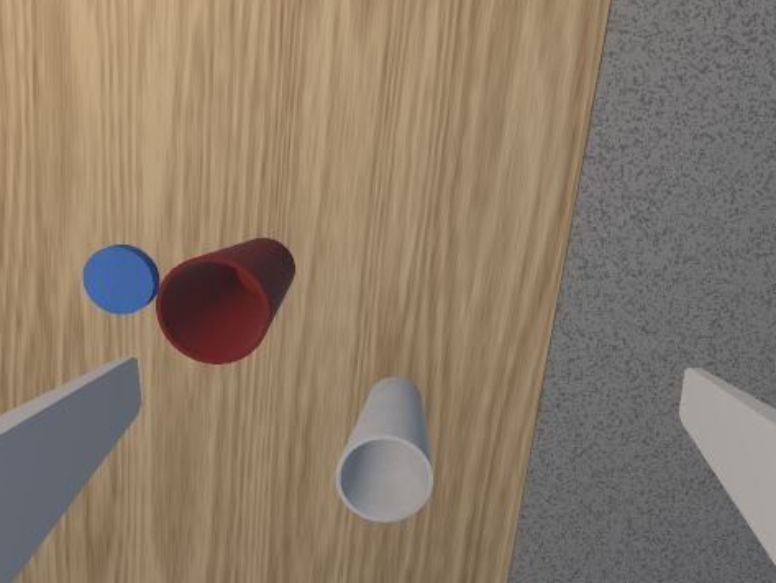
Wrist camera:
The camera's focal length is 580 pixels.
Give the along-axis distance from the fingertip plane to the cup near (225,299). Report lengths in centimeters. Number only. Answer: 31.1
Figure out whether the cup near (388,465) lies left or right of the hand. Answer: left
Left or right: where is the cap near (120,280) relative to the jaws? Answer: left
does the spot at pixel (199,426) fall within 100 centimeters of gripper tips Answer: Yes.
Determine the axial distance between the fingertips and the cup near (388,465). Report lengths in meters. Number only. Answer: 0.288
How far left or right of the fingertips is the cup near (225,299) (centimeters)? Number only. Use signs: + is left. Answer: 14.6
